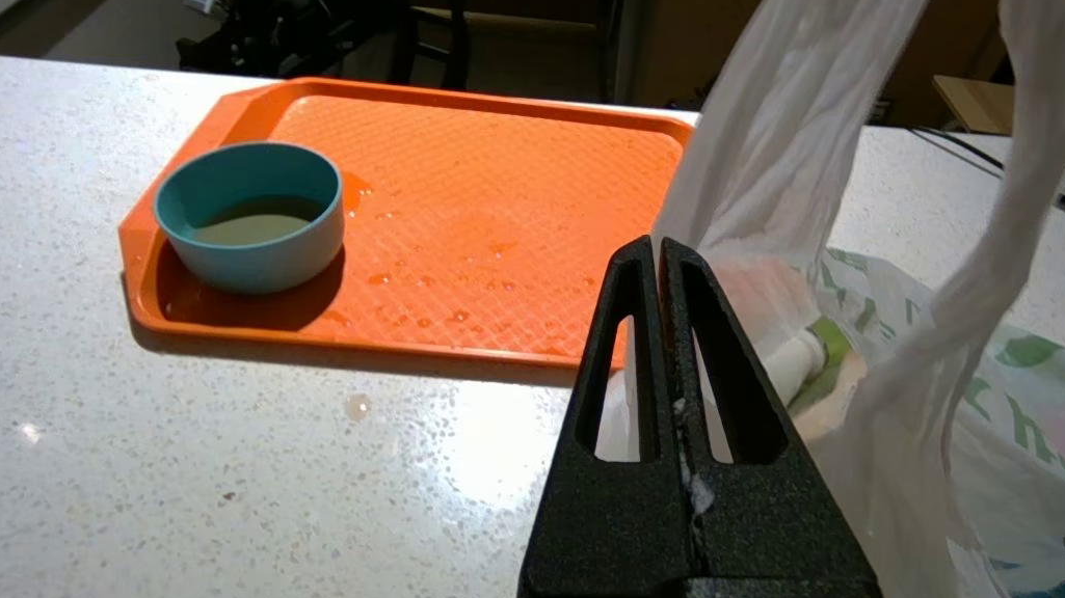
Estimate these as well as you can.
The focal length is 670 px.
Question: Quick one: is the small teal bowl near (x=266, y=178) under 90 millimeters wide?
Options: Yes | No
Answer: No

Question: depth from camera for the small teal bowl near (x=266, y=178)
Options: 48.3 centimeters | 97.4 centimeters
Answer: 48.3 centimeters

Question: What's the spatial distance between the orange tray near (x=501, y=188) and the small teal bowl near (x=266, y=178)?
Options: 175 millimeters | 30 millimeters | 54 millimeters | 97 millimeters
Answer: 175 millimeters

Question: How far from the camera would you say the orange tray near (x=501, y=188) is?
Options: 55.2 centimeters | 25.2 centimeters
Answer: 55.2 centimeters

